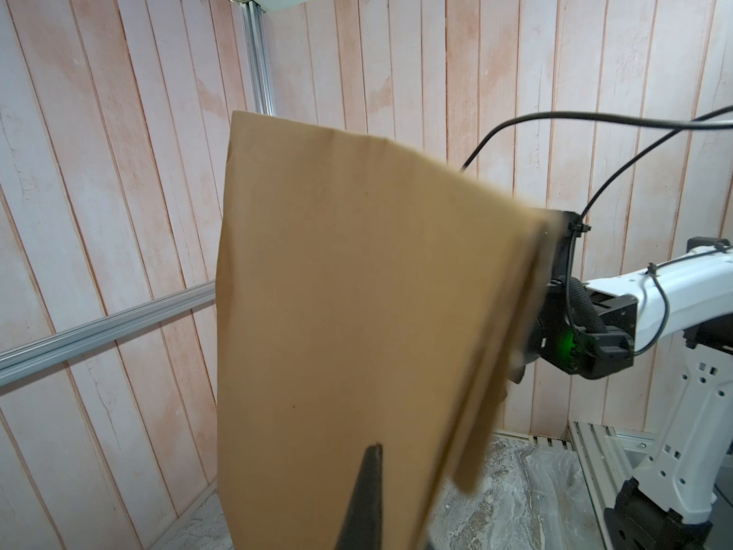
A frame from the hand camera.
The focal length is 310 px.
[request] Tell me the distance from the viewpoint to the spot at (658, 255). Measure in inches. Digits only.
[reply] 22.5
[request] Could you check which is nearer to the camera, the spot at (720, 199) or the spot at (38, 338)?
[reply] spot at (38, 338)
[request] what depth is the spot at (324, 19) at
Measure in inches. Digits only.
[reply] 28.0
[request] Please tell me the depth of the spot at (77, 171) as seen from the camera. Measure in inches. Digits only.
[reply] 19.1
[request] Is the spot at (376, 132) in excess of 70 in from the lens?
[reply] No
